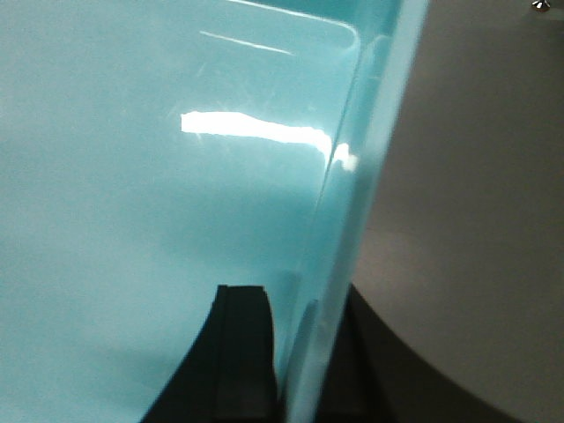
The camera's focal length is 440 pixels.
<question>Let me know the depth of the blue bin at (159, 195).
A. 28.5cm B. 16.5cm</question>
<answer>B. 16.5cm</answer>
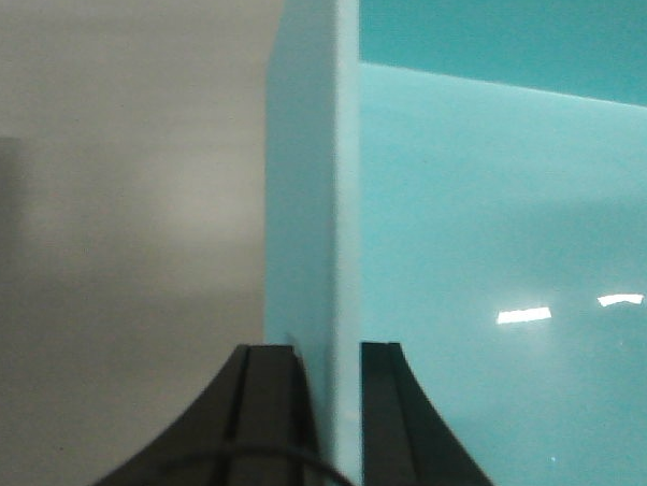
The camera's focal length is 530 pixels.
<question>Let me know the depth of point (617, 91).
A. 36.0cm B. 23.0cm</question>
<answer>B. 23.0cm</answer>
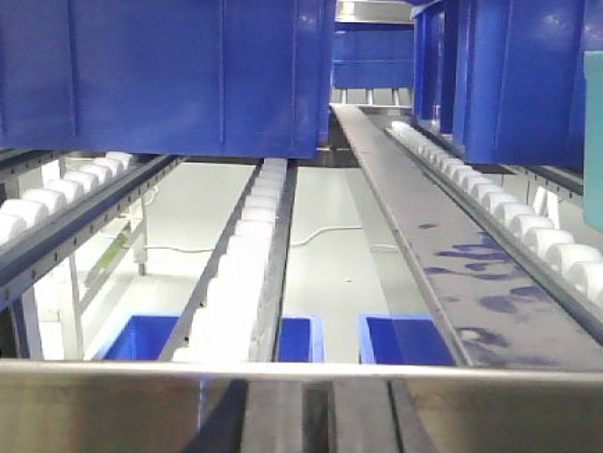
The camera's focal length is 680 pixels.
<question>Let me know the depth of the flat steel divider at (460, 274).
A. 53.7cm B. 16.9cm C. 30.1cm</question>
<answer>C. 30.1cm</answer>
